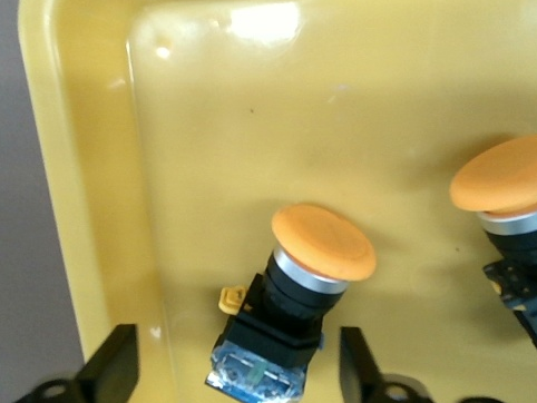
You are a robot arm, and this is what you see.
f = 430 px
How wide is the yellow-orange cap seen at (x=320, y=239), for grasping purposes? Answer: 39 mm
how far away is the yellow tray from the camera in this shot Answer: 161 mm
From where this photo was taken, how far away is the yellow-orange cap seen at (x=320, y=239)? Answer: 146 mm
